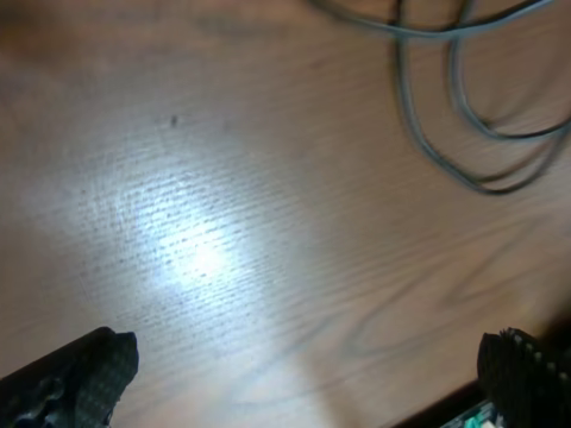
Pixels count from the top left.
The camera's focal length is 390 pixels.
the spot at (0, 172) observed depth (centimetres)	14.5
foreground pick, the spot at (389, 358) vs the spot at (48, 60)	spot at (48, 60)
the spot at (27, 75) depth (centimetres)	13.3
depth of the spot at (487, 178) (centimetres)	24.5
the spot at (459, 276) minus the spot at (306, 60) depth (centimetres)	12.5
